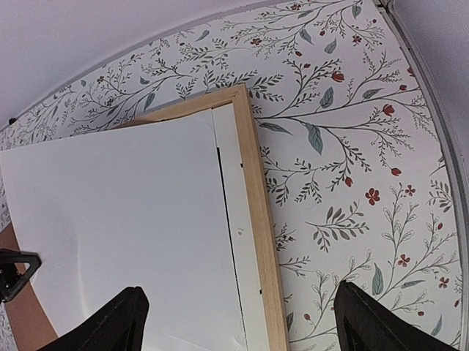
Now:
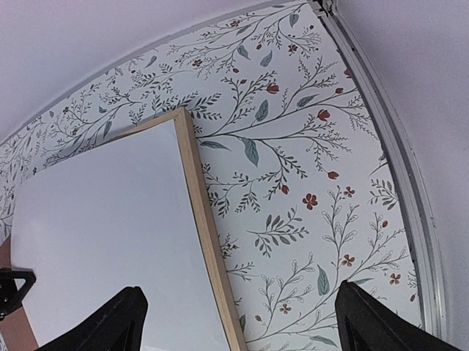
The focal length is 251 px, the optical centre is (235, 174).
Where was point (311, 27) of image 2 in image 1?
[374, 21]
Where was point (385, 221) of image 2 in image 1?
[441, 224]
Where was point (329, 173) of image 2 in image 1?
[392, 169]
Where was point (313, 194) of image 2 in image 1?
[376, 189]
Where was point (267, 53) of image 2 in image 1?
[331, 41]
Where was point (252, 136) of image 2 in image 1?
[316, 122]
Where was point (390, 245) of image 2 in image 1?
[443, 248]
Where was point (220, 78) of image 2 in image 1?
[282, 60]
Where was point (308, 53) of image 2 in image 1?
[373, 46]
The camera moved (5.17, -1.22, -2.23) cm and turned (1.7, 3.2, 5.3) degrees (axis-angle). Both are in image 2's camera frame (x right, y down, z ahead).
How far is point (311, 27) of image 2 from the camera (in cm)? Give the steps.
Same point in image 1: (374, 21)
Lens distortion: too large to triangulate
Depth ≈ 31.6 cm
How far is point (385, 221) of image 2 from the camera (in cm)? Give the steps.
Same point in image 1: (441, 224)
Lens distortion: too large to triangulate
Depth ≈ 23.9 cm
